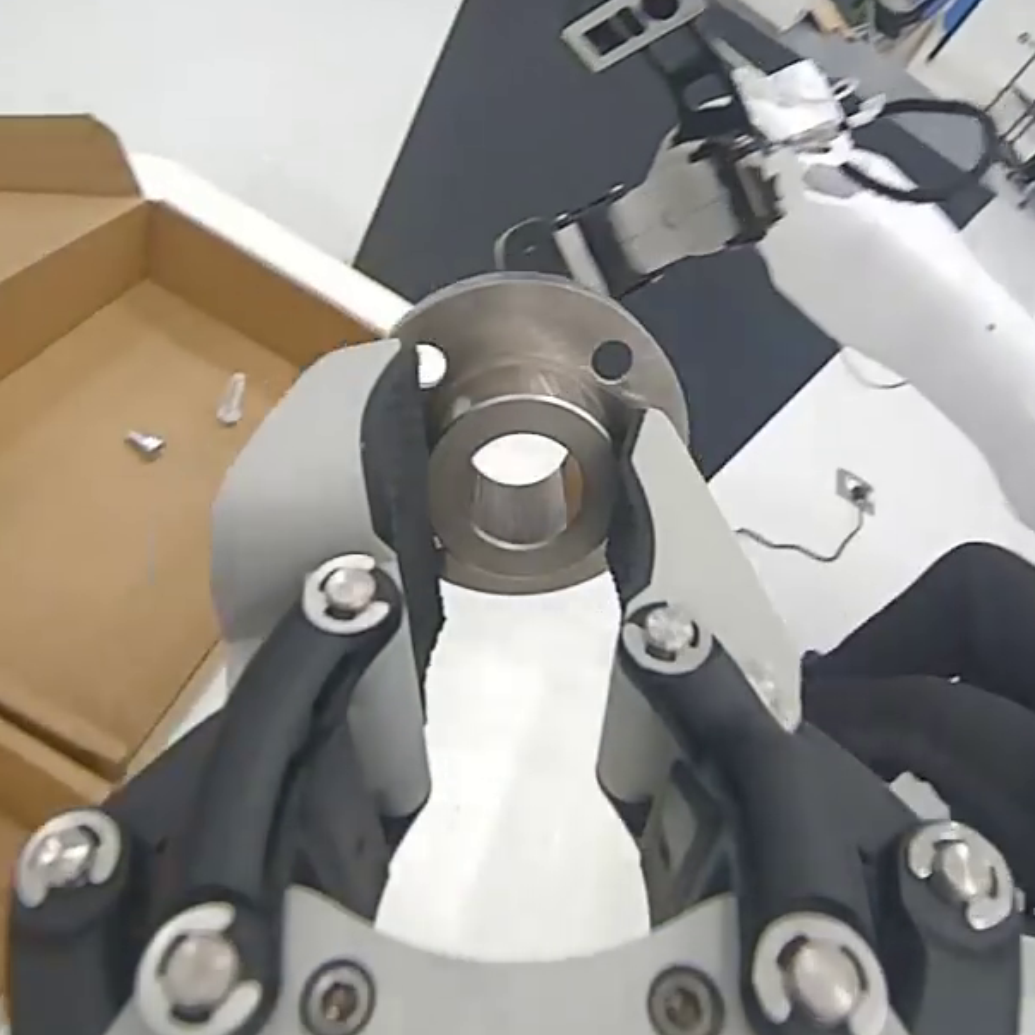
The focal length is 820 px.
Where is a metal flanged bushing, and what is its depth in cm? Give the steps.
Position in the image: (543, 385)
Edge pixels: (523, 275), (581, 582)
Size in the image = sqrt((581 - 523)^2 + (582 - 275)^2) = 312 px
Physical size ≈ 5.2 cm
Depth = focal length * physical size / size in the image = 820 * 5.2 / 312 = 13.7 cm
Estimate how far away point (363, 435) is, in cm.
10.9
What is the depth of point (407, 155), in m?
1.263
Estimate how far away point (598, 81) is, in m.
1.095
